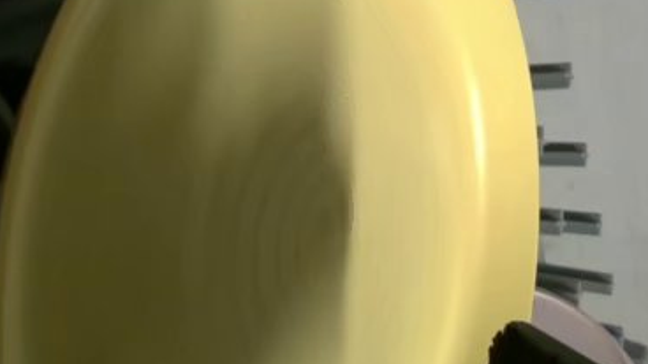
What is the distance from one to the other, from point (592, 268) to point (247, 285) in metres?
0.490

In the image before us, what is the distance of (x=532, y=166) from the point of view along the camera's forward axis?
0.195 metres

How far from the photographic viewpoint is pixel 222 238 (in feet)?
0.385

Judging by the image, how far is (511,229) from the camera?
0.649ft

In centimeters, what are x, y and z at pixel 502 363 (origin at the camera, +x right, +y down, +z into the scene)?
(2.7, 2.8, 9.5)

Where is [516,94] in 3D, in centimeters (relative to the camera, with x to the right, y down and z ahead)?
(5.8, -2.7, 18.5)

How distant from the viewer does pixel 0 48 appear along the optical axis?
0.458ft

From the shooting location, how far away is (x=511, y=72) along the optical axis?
7.14 inches

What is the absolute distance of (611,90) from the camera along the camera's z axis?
420 mm

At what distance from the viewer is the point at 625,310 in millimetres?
562

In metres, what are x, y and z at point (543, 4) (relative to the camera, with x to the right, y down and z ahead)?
(0.143, -0.118, 0.397)

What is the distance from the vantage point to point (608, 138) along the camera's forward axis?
1.467ft

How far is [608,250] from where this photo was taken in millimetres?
522
